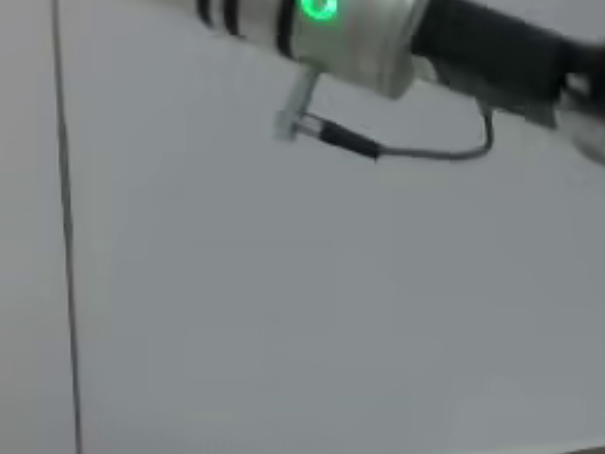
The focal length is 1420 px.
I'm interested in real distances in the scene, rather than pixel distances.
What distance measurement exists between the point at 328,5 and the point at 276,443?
451mm

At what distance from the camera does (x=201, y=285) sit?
2.986 ft

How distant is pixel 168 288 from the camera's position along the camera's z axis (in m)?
0.902

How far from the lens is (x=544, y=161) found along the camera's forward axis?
3.262ft

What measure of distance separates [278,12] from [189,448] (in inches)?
16.87

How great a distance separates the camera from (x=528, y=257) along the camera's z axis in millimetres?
995

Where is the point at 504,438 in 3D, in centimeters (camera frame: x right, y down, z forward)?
(14.3, 15.0, 99.8)

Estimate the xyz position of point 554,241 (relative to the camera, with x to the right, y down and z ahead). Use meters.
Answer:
(0.178, 0.010, 1.002)

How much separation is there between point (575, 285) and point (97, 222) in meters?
0.348

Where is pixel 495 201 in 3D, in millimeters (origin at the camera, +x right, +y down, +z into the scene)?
(134, -18, 983)

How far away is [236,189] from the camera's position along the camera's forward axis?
915 millimetres

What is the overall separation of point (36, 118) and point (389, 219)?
0.242 metres

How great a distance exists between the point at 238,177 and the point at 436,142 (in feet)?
0.469

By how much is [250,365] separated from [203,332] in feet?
0.130

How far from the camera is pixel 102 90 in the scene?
0.879 m

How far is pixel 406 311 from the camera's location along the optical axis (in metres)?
0.963

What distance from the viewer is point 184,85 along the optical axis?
2.947 ft

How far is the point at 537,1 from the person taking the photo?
98.0 centimetres
